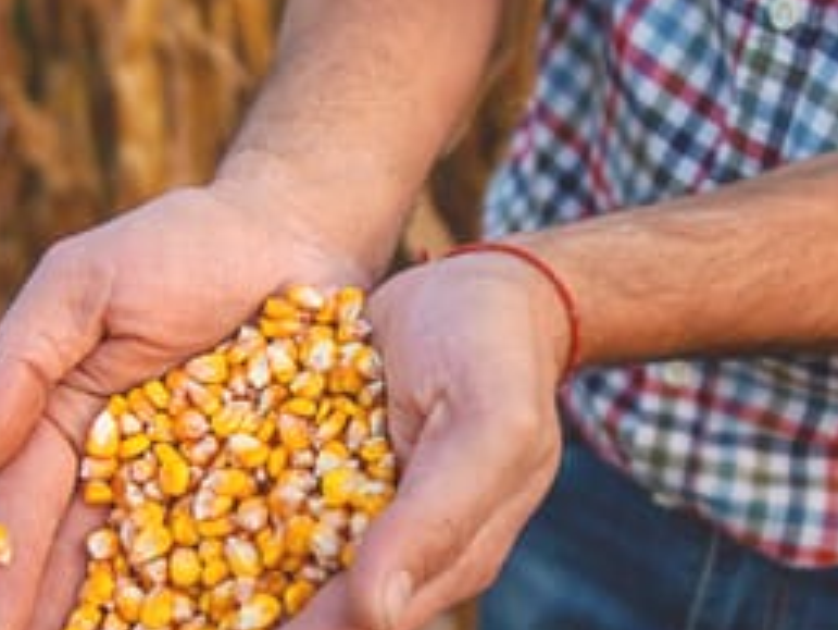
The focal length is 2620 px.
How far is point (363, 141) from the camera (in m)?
0.923
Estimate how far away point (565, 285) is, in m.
0.829
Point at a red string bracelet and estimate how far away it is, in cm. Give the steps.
Location: (542, 272)
Endpoints: (493, 243), (575, 367)
Size in pixels = √((575 - 493)² + (367 - 243)²) = 149 px
True size ≈ 4.7 cm
Depth = focal length × true size / size in pixels = 2620 × 4.7 / 149 = 82.6 cm
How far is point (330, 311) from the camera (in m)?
0.887
